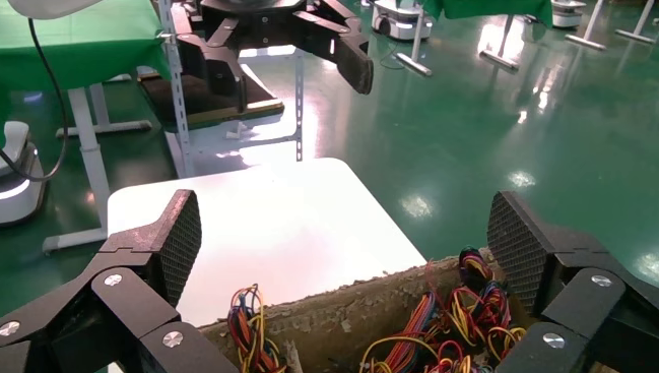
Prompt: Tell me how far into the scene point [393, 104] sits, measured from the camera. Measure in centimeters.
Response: 309.5 centimeters or so.

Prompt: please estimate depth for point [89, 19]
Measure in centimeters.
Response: It's about 144.1 centimeters away.

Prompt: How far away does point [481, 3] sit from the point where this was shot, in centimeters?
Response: Close to 332.7 centimeters.

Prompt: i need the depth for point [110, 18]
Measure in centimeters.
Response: About 147.1 centimeters from the camera.

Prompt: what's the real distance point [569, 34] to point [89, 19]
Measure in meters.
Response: Estimated: 5.070 meters.

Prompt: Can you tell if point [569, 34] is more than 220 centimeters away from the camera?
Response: yes

